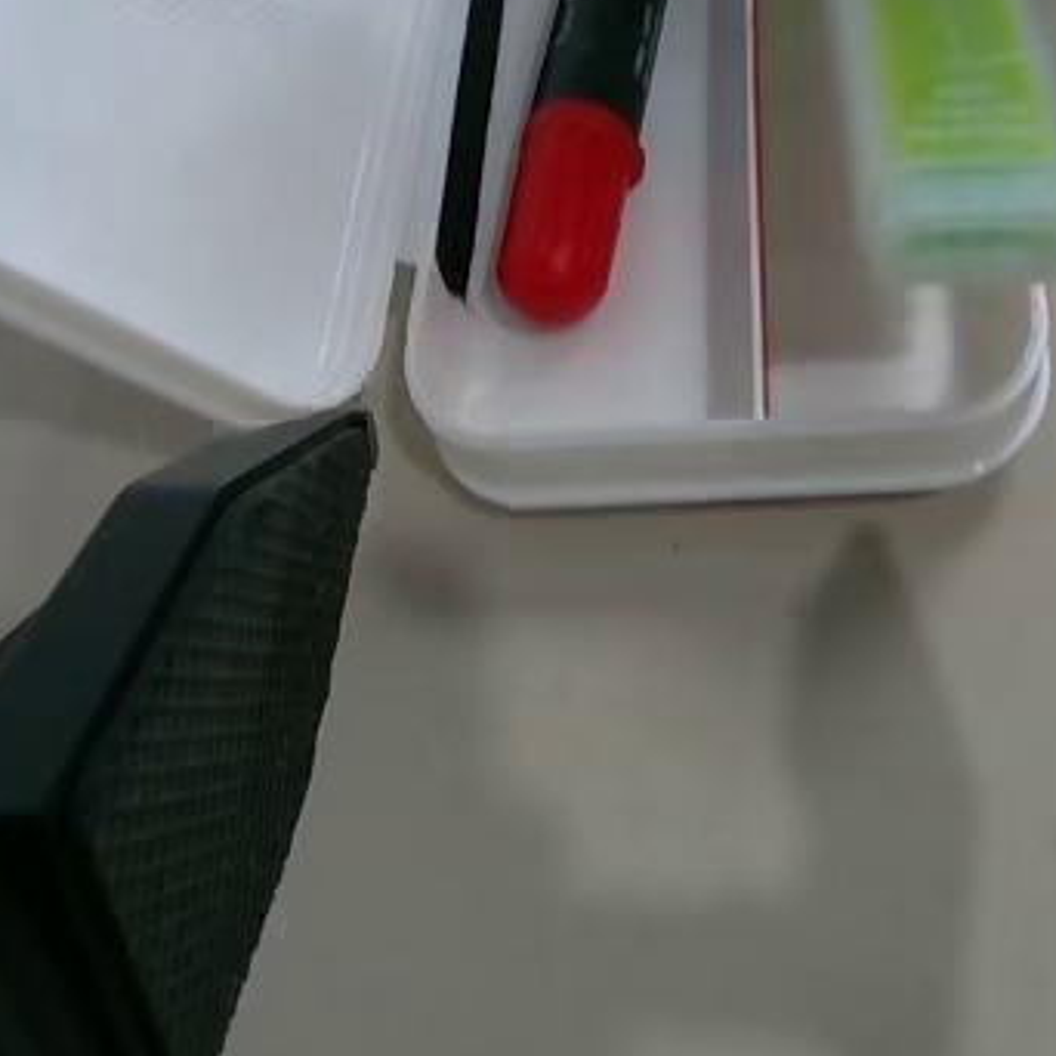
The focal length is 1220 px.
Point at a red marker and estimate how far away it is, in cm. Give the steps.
Pixel: (594, 44)
Edge pixels: (554, 28), (656, 54)
Size in pixels = √((656 − 554)² + (54 − 28)²) = 105 px
Physical size ≈ 1.6 cm
Depth = focal length × physical size ÷ size in pixels = 1220 × 1.6 ÷ 105 = 18.6 cm
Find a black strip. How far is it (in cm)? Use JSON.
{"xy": [477, 20], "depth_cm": 20.2}
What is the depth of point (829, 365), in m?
0.168
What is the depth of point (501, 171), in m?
0.191
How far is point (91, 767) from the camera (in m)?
0.056
